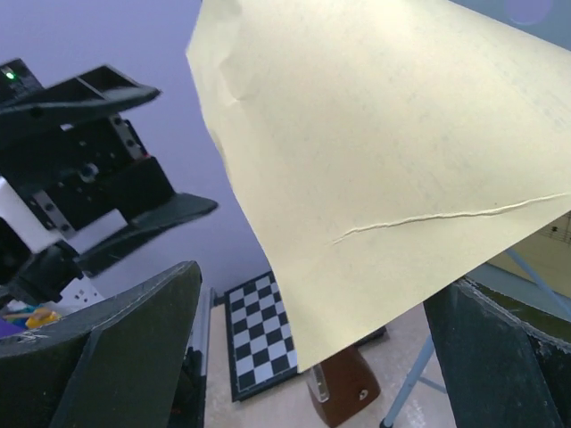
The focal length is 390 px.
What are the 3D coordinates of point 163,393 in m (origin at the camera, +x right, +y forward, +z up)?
(-0.035, 0.114, -0.052)

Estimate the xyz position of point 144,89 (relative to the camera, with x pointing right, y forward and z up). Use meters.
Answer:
(-0.092, 0.263, 0.082)

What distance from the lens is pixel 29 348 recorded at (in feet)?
0.224

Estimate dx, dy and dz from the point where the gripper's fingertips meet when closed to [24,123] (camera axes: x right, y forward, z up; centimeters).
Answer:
(-18.2, 12.1, 8.8)

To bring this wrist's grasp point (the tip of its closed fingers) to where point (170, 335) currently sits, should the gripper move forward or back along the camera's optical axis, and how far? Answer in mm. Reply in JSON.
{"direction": "back", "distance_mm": 29}

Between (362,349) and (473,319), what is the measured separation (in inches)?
26.23

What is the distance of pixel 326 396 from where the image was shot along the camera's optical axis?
0.589 metres

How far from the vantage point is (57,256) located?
1.055 feet

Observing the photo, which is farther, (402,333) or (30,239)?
(402,333)

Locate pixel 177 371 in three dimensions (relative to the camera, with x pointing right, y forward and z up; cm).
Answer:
(-3.4, 12.4, -5.0)

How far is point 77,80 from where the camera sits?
29.0 centimetres

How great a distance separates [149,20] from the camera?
69.8 cm

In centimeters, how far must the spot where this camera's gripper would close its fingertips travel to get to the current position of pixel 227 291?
86.7

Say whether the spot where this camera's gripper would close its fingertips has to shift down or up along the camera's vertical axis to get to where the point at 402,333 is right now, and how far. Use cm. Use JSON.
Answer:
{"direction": "down", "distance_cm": 19.5}

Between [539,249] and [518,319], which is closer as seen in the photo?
[518,319]

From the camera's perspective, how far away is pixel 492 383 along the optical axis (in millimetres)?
86

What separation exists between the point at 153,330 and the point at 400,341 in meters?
0.670

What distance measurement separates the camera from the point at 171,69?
29.07 inches

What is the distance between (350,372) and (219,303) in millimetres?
486

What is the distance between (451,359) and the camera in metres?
0.113

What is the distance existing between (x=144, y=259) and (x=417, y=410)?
690 mm

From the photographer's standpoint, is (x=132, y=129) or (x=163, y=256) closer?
(x=132, y=129)

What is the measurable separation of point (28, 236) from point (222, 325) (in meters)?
0.665

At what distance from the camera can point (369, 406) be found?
624mm

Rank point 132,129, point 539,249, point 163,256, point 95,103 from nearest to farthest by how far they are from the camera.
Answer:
point 539,249 → point 95,103 → point 132,129 → point 163,256

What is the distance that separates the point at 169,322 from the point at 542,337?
0.096 meters

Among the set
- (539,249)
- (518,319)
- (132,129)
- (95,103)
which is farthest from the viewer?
(132,129)
